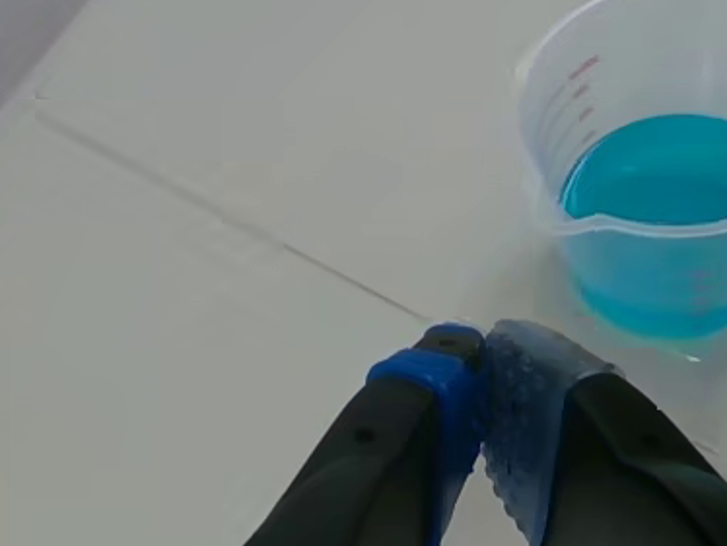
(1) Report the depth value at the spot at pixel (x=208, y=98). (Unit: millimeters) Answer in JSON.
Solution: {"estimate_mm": 396}
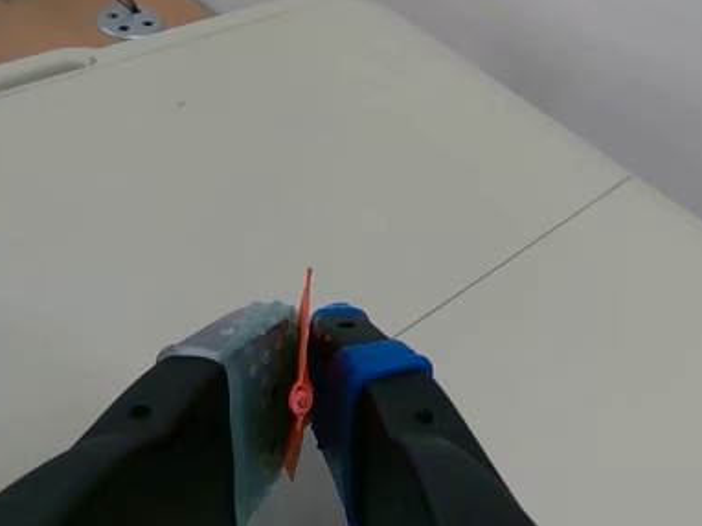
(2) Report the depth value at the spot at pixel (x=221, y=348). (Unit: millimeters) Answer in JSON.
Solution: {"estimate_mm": 104}
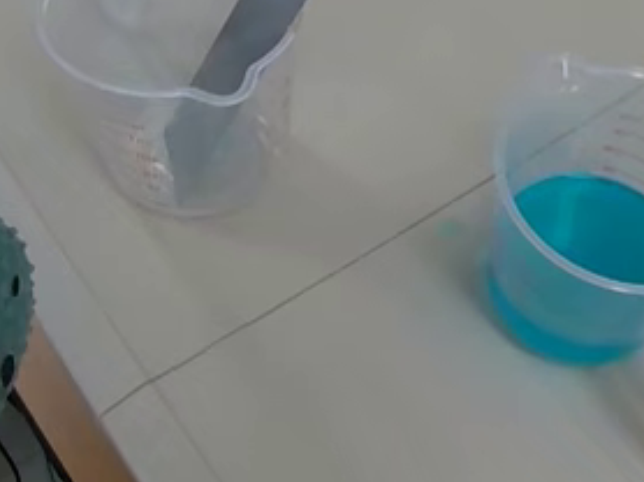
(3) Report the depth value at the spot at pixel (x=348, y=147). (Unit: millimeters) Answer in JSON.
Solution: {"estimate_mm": 418}
